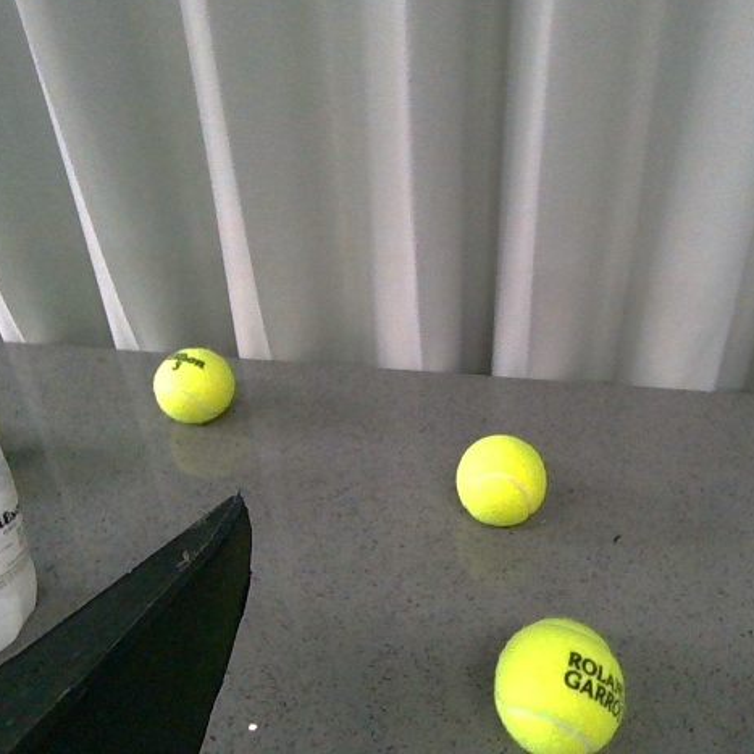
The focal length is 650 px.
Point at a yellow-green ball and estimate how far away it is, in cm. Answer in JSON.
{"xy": [499, 475], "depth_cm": 45.3}
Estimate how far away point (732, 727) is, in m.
0.351
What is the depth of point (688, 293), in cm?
61.7
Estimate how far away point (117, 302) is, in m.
0.665
